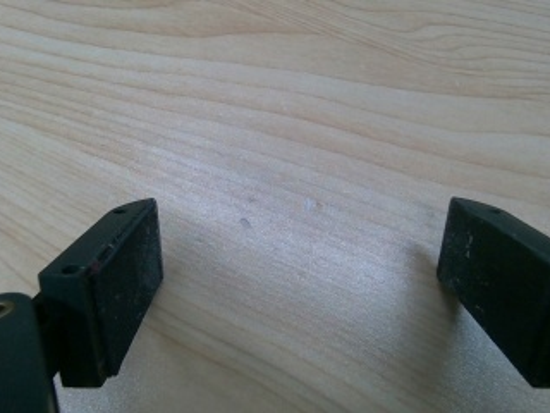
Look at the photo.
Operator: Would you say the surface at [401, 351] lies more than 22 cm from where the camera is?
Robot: no
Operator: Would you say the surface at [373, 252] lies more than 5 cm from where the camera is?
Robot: yes
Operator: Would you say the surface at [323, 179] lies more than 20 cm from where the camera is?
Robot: no
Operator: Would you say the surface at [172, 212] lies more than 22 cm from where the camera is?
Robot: no
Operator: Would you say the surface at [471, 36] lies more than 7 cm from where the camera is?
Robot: yes
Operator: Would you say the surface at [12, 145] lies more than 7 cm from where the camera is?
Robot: yes
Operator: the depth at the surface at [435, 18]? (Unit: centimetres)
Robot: I'd say 15.2 cm.
